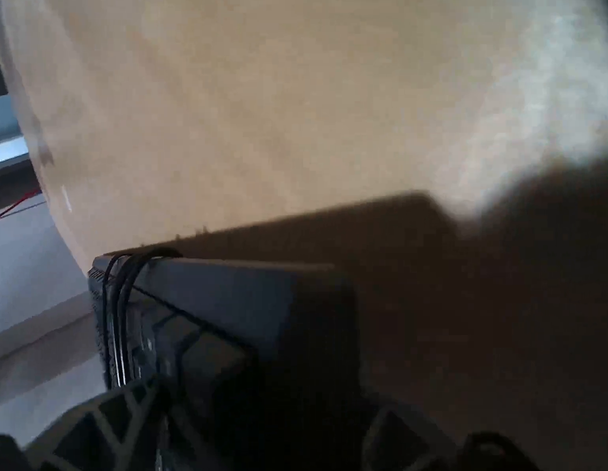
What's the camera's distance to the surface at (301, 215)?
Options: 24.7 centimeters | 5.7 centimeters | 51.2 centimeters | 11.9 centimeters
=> 11.9 centimeters
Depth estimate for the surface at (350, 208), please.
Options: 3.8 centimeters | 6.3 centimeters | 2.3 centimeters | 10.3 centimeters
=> 10.3 centimeters
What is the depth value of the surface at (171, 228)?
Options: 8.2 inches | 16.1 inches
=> 8.2 inches
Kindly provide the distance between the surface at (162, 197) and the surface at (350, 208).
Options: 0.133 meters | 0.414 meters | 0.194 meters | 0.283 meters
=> 0.133 meters
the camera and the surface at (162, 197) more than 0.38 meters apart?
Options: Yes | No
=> No
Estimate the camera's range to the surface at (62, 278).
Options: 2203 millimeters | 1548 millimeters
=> 2203 millimeters
